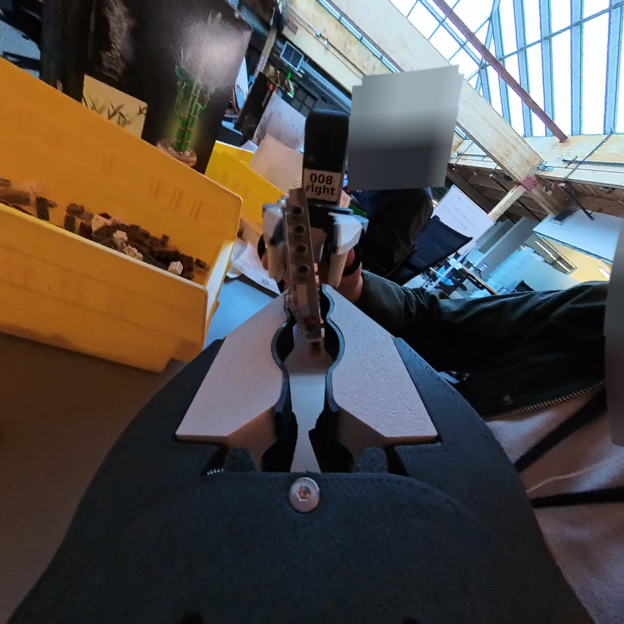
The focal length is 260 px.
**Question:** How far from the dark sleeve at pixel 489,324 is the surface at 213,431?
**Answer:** 43.6 cm.

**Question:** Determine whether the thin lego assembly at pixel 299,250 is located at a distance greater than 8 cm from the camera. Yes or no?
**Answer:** Yes.

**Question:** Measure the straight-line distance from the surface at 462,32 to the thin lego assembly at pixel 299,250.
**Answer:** 690.5 cm.

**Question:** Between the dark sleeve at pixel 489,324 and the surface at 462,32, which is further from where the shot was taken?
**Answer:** The surface at 462,32.

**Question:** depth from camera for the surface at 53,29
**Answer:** 25.7 cm.

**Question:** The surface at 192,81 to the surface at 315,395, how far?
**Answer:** 43.3 cm.

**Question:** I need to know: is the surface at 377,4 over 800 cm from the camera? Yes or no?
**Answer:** No.

